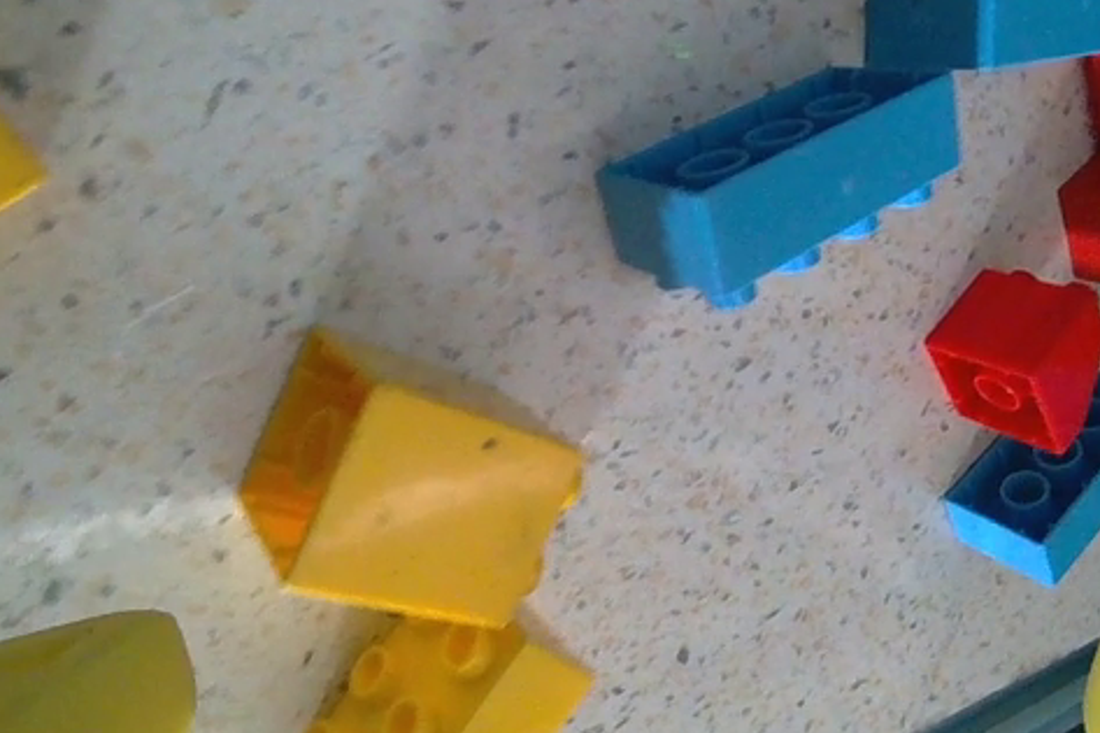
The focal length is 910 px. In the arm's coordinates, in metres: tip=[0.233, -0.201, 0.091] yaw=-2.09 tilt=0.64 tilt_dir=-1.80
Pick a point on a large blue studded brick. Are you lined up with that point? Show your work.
Large blue studded brick: pixel (987, 1)
Where the gripper would land if lowered vertically: (440, 492)
Error right in the image: about 0.115 m
Error up in the image: about 0.070 m
Image right, in the arm's axes = (cos(yaw), sin(yaw)) = (cos(-2.09), sin(-2.09)) = (-0.496, -0.868)
Image up, in the arm's axes = (-sin(yaw), cos(yaw)) = (0.868, -0.496)
Move = error right * image right + error up * image up = 0.115 * (-0.496, -0.868) + 0.070 * (0.868, -0.496) = (0.004, -0.135) m
New position = tip + move = (0.233, -0.201) + (0.004, -0.135) = (0.237, -0.336) m
Length of the move = sqrt(0.004^2 + (-0.135)^2) = 0.135 m
Lined up (within 0.02 m)? 0.135 >= 0.02, so no
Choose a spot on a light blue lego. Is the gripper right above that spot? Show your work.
Light blue lego: pixel (1029, 506)
Where the gripper would land if lowered vertically: (440, 492)
Error right in the image: about 0.173 m
Error up in the image: about -0.059 m
Image right, in the arm's axes = (cos(yaw), sin(yaw)) = (cos(-2.09), sin(-2.09)) = (-0.496, -0.868)
Image up, in the arm's axes = (-sin(yaw), cos(yaw)) = (0.868, -0.496)
Move = error right * image right + error up * image up = 0.173 * (-0.496, -0.868) + (-0.059) * (0.868, -0.496) = (-0.137, -0.121) m
New position = tip + move = (0.233, -0.201) + (-0.137, -0.121) = (0.096, -0.322) m
Length of the move = sqrt((-0.137)^2 + (-0.121)^2) = 0.183 m
Lined up (within 0.02 m)? 0.183 >= 0.02, so no
